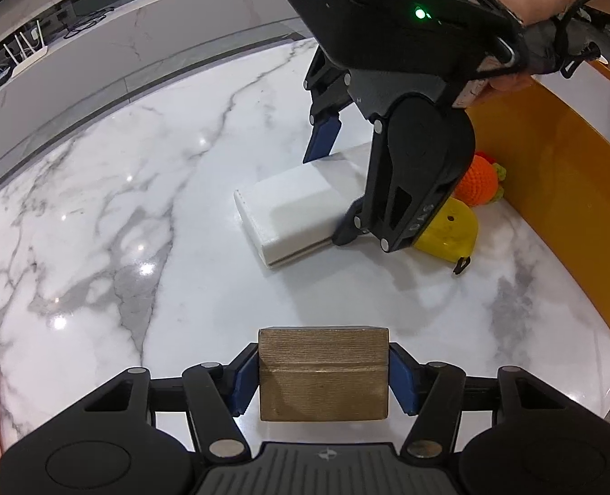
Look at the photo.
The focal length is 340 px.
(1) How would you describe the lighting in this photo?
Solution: The scene is brightly lit, with small points of light reflecting off the glossy surface.
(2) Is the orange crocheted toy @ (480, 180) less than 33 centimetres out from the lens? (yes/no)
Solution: yes
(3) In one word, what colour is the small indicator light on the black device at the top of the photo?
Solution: Green
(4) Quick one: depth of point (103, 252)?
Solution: about 26.4 centimetres
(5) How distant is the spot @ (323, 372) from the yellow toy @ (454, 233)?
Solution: about 15.6 centimetres
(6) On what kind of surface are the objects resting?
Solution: The objects are resting on a white surface with grey, marble-like veining.
